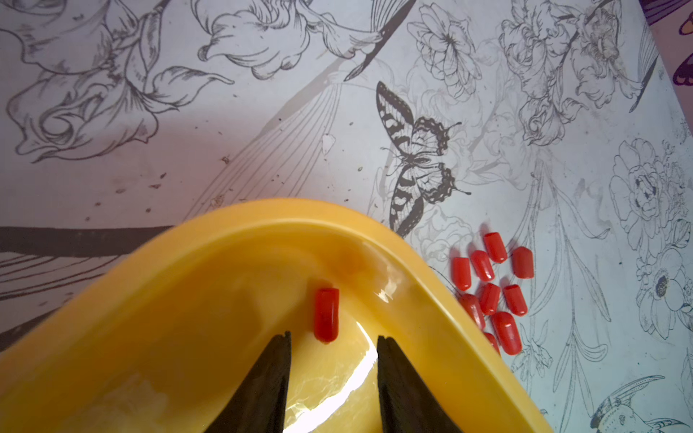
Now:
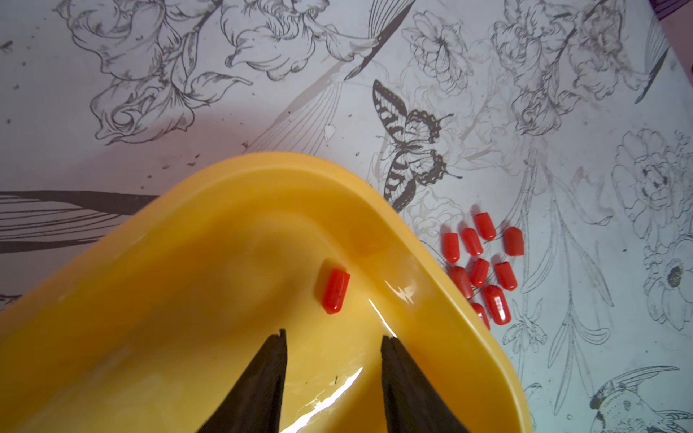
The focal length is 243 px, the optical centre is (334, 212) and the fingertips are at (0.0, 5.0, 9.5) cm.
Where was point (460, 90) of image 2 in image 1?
[468, 95]
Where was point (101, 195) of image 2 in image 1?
[28, 232]
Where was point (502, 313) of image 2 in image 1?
[513, 341]
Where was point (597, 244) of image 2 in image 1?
[597, 258]
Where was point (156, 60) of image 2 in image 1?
[103, 48]
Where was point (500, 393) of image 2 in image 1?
out of view
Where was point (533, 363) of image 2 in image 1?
[539, 389]
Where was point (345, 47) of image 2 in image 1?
[345, 41]
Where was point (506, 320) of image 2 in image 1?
[518, 349]
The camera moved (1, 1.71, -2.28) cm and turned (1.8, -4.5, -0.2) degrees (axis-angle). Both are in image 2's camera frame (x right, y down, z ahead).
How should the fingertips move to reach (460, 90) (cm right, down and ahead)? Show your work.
In image 1: (468, 95)
Lens distortion: small
Without the rotation = (468, 95) rotated by (-1.8, 4.5, 0.2) degrees = (492, 99)
Shift in x = 492 - 460 = 32 px
Pixels from centre = 492 - 334 = 158 px
Depth = (focal length * move right - pixels from centre * move ahead) / shift = (243 * 1 - 158 * (-2.28)) / 32 = (243 - (-360.24)) / 32 = 603.24 / 32 = 18.9 cm
Right of the camera ~ 9.9 cm
Down from the camera ~ -8.9 cm
From the fingertips = (right, down, depth) - fingertips = (9.9, -8.9, 18.9) - (0.0, 5.0, 9.5) = (9.9, -13.9, 9.4) cm
Would the fingertips close on that exact spot? no
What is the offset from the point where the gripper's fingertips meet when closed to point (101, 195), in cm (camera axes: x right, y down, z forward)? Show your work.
In image 1: (28, 232)
Lens distortion: small
Without the rotation = (28, 232) rotated by (-1.8, 4.5, 0.2) degrees = (72, 237)
Shift in y = 237 - 195 = 42 px
Pixels from centre = 237 - 212 = 25 px
Depth = (focal length * move down - pixels from centre * move ahead) / shift = (243 * 1.71 - 25 * (-2.28)) / 42 = (415.53 - (-57)) / 42 = 472.53 / 42 = 11.3 cm
Right of the camera = (x - centre x) * depth / focal length = (101 - 334) * 11.3 / 243 = -10.8 cm
Down from the camera = (y - centre y) * depth / focal length = (195 - 212) * 11.3 / 243 = -0.8 cm
From the fingertips = (right, down, depth) - fingertips = (-10.8, -0.8, 11.3) - (0.0, 5.0, 9.5) = (-10.8, -5.8, 1.8) cm
Would the fingertips close on that exact spot? no
